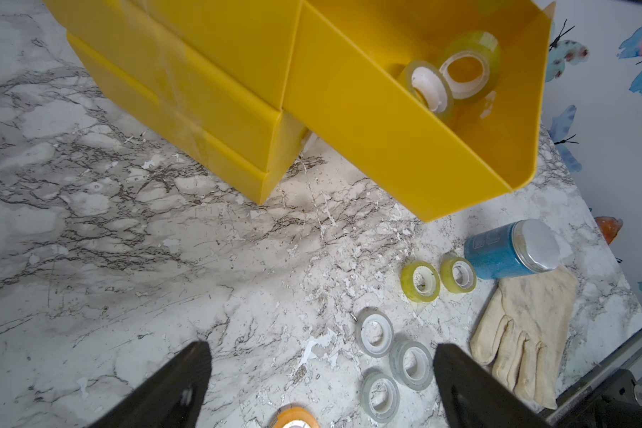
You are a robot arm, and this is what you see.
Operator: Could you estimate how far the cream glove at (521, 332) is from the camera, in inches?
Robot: 13.3 inches
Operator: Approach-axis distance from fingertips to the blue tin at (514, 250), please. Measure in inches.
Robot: 7.1 inches
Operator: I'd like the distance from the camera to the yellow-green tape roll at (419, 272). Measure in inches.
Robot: 12.7 inches
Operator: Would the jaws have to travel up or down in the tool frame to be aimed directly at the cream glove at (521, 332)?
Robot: Down
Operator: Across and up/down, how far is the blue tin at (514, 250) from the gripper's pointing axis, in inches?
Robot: Right: 9.3 inches and down: 3.0 inches
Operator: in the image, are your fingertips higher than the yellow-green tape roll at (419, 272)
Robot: No
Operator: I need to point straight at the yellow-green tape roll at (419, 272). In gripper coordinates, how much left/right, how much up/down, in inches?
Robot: Right: 5.2 inches and down: 4.7 inches
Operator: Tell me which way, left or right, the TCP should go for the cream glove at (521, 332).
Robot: Right
